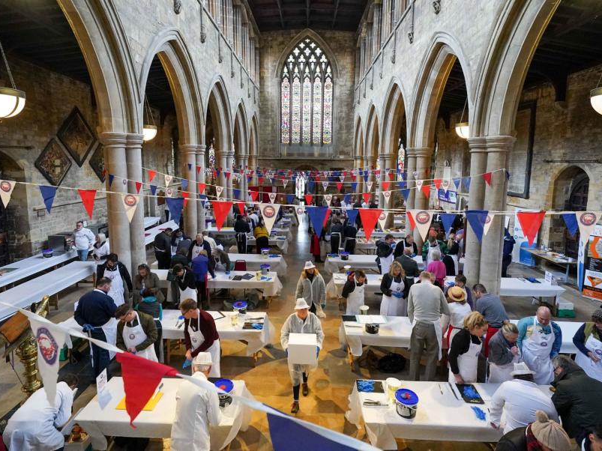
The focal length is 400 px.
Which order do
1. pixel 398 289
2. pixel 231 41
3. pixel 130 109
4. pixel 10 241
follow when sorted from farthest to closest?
pixel 231 41 > pixel 10 241 > pixel 130 109 > pixel 398 289

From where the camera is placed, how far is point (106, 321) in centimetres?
532

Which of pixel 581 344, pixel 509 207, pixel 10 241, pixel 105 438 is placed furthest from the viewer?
pixel 509 207

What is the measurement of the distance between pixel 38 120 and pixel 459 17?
36.7ft

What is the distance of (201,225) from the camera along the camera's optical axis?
1301 cm

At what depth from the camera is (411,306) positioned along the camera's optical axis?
18.0 feet

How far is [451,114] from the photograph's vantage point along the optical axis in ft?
69.3

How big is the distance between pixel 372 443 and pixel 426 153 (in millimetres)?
9745

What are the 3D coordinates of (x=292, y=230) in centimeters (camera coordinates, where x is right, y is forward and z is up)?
(-36, 1795, -22)

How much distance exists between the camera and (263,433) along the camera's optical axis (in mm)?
4594

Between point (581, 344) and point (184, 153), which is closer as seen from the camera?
point (581, 344)

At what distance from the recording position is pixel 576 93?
10603 millimetres

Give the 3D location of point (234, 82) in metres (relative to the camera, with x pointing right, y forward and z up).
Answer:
(-2.95, 17.81, 6.33)

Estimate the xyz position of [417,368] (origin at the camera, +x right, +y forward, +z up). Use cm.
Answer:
(154, 526, -189)

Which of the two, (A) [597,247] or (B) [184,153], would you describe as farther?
(B) [184,153]

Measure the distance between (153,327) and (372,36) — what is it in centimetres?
1999

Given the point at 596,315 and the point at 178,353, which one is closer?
the point at 596,315

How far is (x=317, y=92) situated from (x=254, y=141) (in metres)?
5.81

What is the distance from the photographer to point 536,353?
14.7 feet

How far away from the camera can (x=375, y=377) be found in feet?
18.9

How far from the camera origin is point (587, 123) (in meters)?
10.2

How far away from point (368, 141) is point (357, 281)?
603 inches

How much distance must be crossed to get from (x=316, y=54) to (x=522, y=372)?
25.6m
